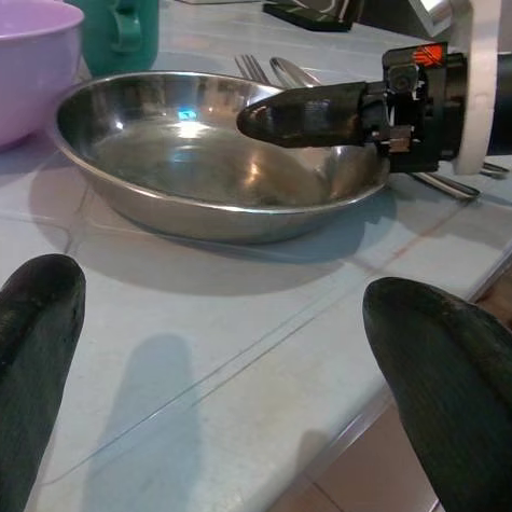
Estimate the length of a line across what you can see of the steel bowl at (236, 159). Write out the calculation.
Physical size ≈ 13.9 cm
Edges: (54, 139), (386, 176)
Apparent size = √((386 − 54)² + (176 − 139)²) = 334 px
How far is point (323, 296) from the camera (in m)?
0.173
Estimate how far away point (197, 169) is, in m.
0.236
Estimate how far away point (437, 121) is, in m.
0.195
